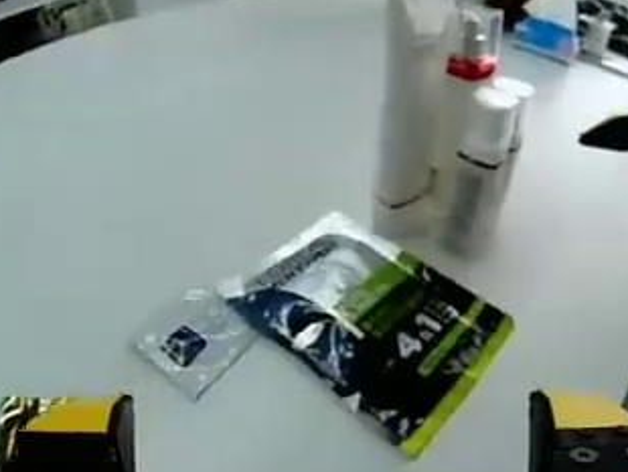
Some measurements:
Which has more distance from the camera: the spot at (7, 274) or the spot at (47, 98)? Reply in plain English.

The spot at (47, 98) sits farther back.

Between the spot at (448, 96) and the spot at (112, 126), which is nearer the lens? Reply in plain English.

Closer: the spot at (448, 96)

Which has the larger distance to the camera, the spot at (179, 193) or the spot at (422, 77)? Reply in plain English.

Probably the spot at (179, 193).

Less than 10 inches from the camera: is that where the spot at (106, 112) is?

Nope

